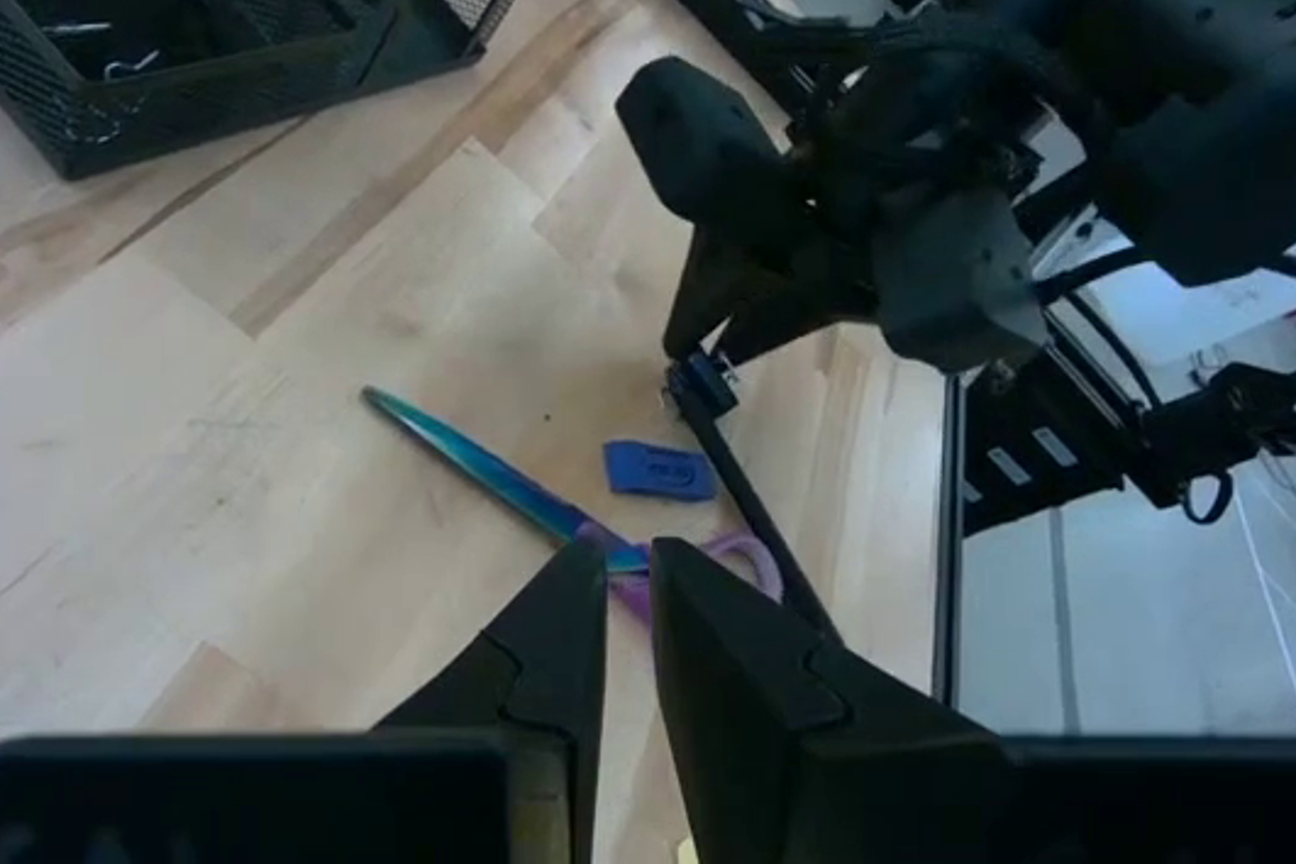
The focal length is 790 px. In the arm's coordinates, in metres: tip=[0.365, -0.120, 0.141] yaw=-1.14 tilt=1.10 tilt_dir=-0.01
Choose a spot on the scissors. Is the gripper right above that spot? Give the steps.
Scissors: at (489, 472)
Spot straight below the gripper: (264, 737)
Error right in the picture ≈ 0.056 m
Error up in the picture ≈ 0.092 m
Picture right, in the arm's axes = (cos(yaw), sin(yaw)) = (cos(-1.14), sin(-1.14)) = (0.418, -0.909)
Picture up, in the arm's axes = (-sin(yaw), cos(yaw)) = (0.909, 0.418)
Move = error right × picture right + error up × picture up = 0.056 × (0.418, -0.909) + 0.092 × (0.909, 0.418) = (0.107, -0.012) m
Goal = tip + move = (0.365, -0.120) + (0.107, -0.012) = (0.472, -0.132) m
Distance to move = √(0.107² + (-0.012)²) = 0.108 m
Lined up (within 0.02 m)? 0.108 ≥ 0.02, so no
